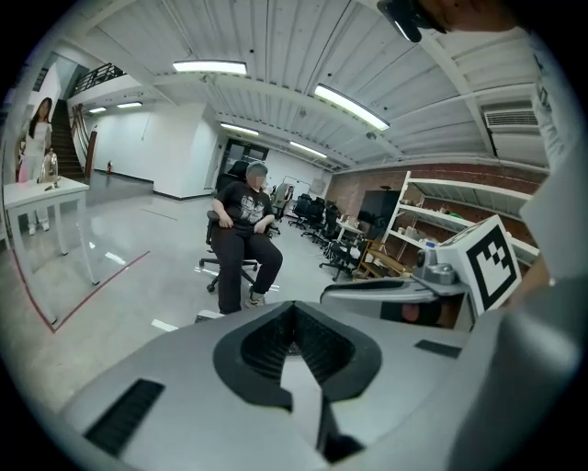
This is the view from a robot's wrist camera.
The range from the camera to point (349, 179) is 4.5 metres.
The range from the camera to point (383, 221) is 1.9 metres.
The range from the camera to point (344, 234) is 3.4 metres.
The range from the camera to point (207, 155) is 3.8 metres.
The range from the camera to point (283, 140) is 4.2 metres.
The range from the camera to point (189, 223) is 2.2 metres.
